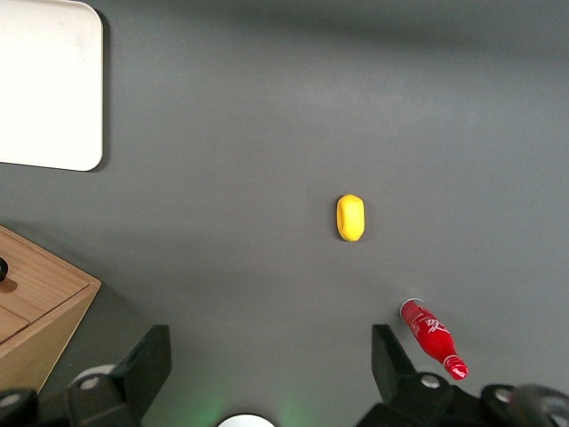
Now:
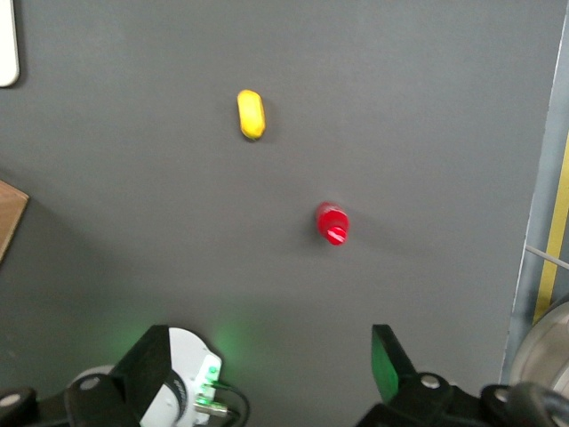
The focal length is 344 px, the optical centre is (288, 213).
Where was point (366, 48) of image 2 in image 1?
[471, 159]
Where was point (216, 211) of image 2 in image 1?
[302, 306]
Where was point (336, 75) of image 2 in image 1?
[438, 182]
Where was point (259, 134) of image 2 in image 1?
[357, 238]
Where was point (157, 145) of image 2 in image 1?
[247, 238]
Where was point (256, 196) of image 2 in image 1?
[344, 293]
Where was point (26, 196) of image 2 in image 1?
[98, 282]
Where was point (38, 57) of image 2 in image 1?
[125, 140]
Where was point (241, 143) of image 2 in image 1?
[336, 242]
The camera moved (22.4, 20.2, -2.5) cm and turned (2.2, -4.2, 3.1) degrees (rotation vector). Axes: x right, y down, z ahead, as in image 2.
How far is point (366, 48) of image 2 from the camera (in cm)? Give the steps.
Same point in image 1: (471, 159)
Lens distortion: small
With the camera's turn undone = (471, 159) rotated by (-2.2, 4.2, -3.1) degrees = (500, 160)
Shift in x = 500 - 366 = 134 px
Pixels from centre = 500 - 288 = 212 px
Depth = (focal length * move right - pixels from centre * move ahead) / shift = (344 * 22.4 - 212 * (-2.5)) / 134 = (7705.6 - (-530)) / 134 = 8235.6 / 134 = 61.5 cm
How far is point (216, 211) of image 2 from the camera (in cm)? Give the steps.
Same point in image 1: (302, 306)
Lens distortion: small
With the camera's turn undone = (302, 306) rotated by (-2.2, 4.2, -3.1) degrees = (333, 319)
Shift in x = 333 - 216 = 117 px
Pixels from centre = 333 - 288 = 45 px
Depth = (focal length * move right - pixels from centre * move ahead) / shift = (344 * 22.4 - 45 * (-2.5)) / 117 = (7705.6 - (-112.5)) / 117 = 7818.1 / 117 = 66.8 cm
